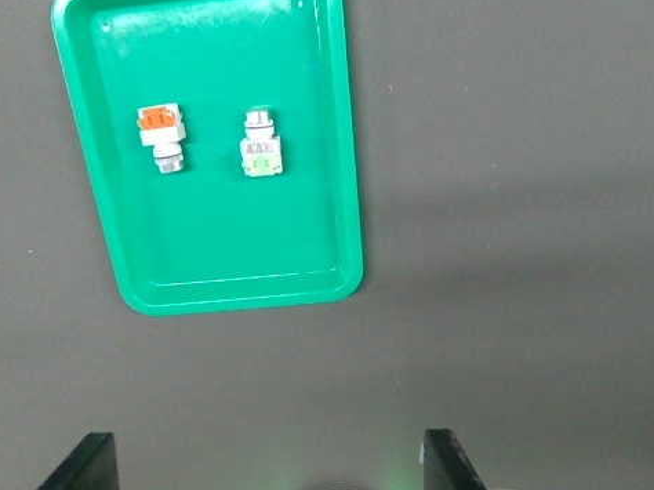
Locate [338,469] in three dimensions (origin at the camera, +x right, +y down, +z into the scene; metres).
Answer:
(0.015, 0.292, 0.682)

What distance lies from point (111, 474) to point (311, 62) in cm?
44.8

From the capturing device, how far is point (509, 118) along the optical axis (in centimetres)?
53.8

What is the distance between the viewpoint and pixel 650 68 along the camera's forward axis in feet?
1.72

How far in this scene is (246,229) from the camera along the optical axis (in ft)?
1.89

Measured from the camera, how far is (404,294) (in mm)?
601

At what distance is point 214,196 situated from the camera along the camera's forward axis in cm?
56.4

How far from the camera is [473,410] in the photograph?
651 millimetres

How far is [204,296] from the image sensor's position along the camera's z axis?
0.58 metres

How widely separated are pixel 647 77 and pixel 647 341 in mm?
292

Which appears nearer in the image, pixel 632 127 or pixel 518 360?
pixel 632 127

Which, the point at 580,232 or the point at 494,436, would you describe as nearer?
the point at 580,232

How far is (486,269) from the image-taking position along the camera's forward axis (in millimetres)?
591

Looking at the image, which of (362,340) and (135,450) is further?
(135,450)

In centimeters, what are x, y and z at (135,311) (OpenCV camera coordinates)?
(-22.2, 7.7, 60.9)

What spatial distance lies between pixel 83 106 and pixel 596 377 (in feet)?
2.09

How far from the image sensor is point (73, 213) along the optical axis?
0.57 metres

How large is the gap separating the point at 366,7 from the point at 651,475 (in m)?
0.66

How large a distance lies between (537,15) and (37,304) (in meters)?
0.61

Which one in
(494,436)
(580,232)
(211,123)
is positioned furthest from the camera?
(494,436)

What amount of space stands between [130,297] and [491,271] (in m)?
0.40

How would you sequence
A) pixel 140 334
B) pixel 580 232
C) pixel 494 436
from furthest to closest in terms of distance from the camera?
pixel 494 436
pixel 140 334
pixel 580 232

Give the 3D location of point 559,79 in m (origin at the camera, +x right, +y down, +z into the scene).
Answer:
(0.223, -0.159, 0.527)
